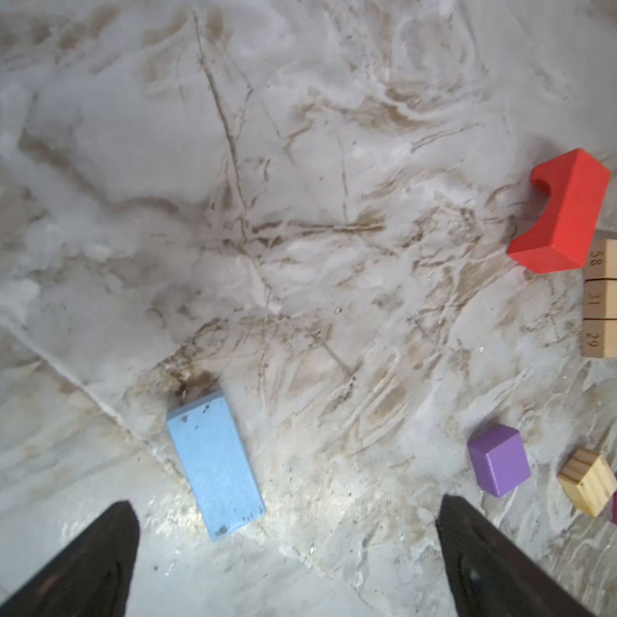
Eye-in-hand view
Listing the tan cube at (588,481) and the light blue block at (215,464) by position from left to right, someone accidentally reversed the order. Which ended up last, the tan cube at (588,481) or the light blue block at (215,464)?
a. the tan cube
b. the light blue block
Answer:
b.
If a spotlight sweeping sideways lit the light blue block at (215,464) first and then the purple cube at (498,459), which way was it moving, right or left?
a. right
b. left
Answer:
a.
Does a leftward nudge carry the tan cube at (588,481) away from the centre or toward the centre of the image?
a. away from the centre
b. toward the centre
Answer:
b.
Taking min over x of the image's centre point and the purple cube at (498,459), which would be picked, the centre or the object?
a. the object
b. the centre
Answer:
b.
